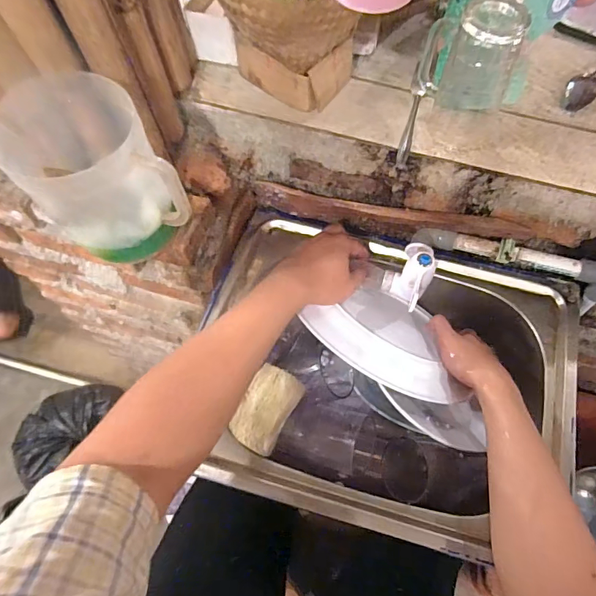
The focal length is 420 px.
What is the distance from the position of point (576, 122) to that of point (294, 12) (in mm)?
358

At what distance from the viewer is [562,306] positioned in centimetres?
56.2

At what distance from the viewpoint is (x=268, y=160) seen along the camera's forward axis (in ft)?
2.009

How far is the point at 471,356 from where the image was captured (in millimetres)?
511

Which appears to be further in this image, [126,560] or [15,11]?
[15,11]

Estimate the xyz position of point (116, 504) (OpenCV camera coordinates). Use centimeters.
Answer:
(-12.8, 14.9, 30.5)

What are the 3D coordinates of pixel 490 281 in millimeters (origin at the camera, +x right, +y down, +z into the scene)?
(279, -23, 591)

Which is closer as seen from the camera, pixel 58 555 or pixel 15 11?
pixel 58 555

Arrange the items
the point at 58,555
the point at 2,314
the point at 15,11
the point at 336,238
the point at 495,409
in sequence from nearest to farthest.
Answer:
1. the point at 58,555
2. the point at 15,11
3. the point at 495,409
4. the point at 336,238
5. the point at 2,314

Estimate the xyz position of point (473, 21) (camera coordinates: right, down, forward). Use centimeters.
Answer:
(17.2, -26.7, 41.9)

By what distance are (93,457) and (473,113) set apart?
1.797 ft

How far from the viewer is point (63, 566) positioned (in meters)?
0.257

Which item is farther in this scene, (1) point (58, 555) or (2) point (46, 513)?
(2) point (46, 513)

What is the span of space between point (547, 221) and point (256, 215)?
41.2 centimetres

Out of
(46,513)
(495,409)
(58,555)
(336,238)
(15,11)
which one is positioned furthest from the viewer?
(336,238)

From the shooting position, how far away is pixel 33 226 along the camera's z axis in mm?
595

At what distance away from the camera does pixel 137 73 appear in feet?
1.554

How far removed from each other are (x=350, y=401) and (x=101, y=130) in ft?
1.376

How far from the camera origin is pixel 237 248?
25.23 inches

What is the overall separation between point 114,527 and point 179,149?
1.495ft

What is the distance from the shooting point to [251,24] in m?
0.442

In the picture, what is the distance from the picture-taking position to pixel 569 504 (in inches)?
14.99
